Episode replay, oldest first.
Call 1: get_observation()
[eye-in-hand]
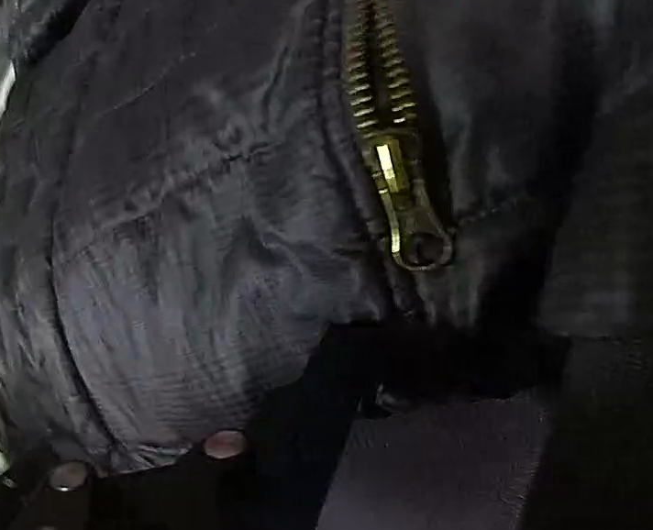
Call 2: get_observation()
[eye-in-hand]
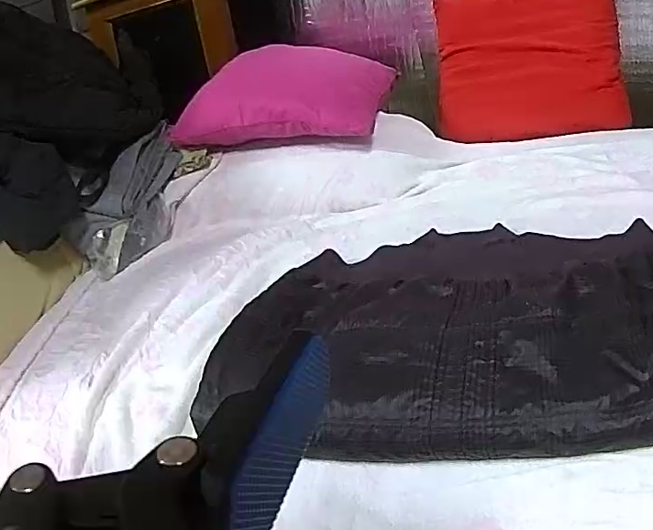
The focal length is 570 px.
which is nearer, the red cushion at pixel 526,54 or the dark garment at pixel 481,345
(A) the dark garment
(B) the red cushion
A
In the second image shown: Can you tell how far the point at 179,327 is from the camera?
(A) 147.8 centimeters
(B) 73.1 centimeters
B
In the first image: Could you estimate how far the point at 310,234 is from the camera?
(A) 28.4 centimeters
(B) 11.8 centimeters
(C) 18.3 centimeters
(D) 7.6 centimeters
B
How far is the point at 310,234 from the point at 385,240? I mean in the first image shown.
1.9 centimeters.
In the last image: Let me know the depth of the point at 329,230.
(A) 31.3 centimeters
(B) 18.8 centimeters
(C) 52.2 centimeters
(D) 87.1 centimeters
D
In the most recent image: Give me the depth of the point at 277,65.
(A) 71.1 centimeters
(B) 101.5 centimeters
B
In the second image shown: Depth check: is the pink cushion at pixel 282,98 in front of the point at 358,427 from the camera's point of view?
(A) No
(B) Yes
A
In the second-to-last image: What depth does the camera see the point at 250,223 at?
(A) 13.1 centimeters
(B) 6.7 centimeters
A
